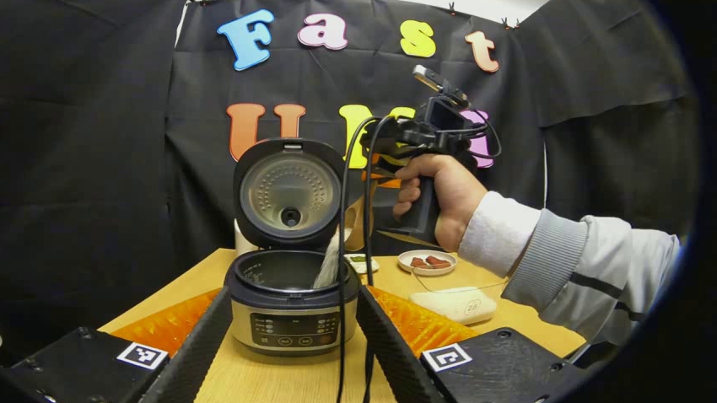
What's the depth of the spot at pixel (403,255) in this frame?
938 mm or so.
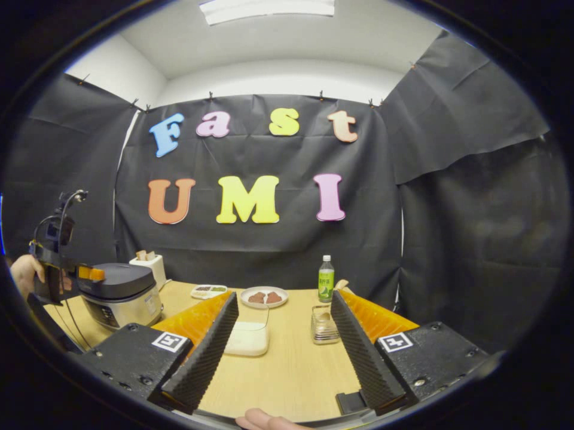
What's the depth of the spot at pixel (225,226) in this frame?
1040 mm or so.
